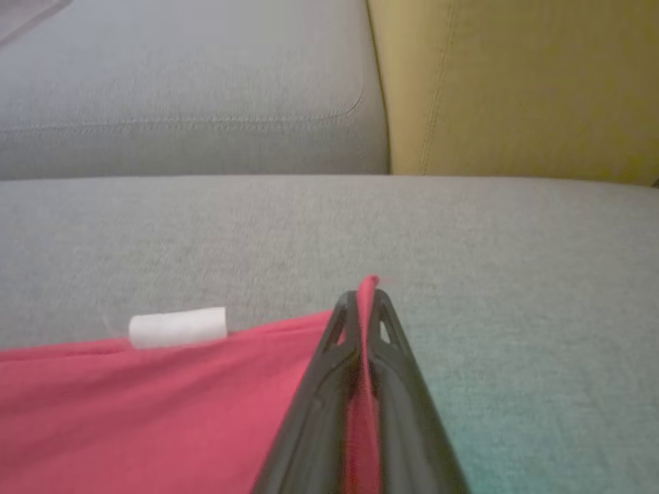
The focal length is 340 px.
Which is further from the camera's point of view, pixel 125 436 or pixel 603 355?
pixel 603 355

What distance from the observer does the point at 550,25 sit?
0.799 ft

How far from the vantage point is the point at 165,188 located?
0.834ft

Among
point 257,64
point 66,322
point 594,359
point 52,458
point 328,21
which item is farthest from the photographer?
point 328,21

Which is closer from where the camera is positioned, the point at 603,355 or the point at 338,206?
the point at 603,355

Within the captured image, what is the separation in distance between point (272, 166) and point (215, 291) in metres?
0.251

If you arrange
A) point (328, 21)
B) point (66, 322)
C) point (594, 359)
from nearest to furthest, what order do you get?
1. point (594, 359)
2. point (66, 322)
3. point (328, 21)

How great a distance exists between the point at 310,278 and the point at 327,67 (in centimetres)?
34.4

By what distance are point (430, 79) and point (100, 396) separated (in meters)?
0.328

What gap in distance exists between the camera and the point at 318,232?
21.0 centimetres

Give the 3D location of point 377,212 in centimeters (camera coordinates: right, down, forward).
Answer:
(3.2, -2.3, 22.4)

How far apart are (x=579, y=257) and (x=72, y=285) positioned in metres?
0.287

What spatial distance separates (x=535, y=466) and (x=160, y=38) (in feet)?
1.830

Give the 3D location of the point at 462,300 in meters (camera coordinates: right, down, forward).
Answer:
(0.069, 0.028, 0.169)

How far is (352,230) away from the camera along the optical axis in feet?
0.688

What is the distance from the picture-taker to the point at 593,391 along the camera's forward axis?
0.134m

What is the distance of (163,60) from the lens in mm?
420

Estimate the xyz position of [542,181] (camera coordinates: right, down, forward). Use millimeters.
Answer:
(175, -54, 267)

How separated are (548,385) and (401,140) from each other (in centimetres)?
32.0

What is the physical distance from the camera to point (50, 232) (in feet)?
0.715

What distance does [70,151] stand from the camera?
400 millimetres

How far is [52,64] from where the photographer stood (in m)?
0.432
